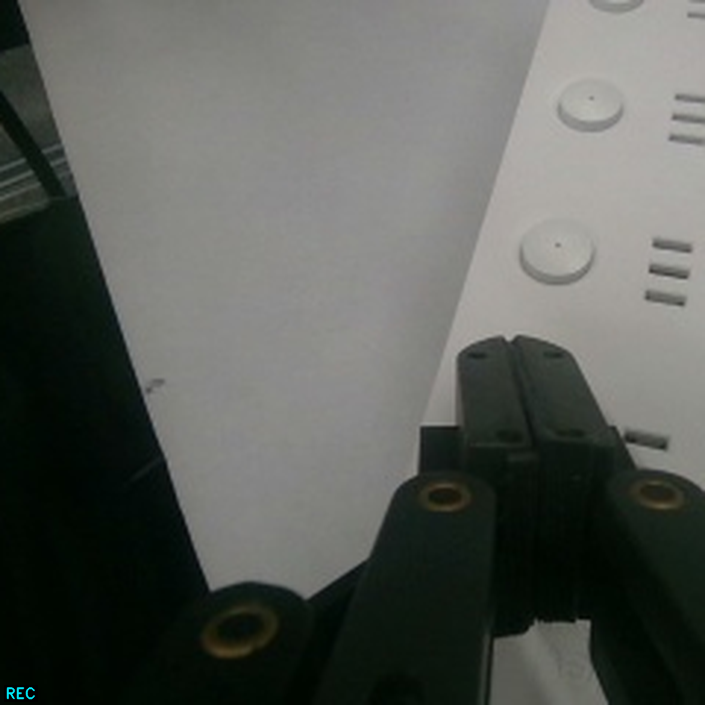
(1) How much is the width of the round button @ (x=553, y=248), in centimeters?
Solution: Just about 1.4cm.
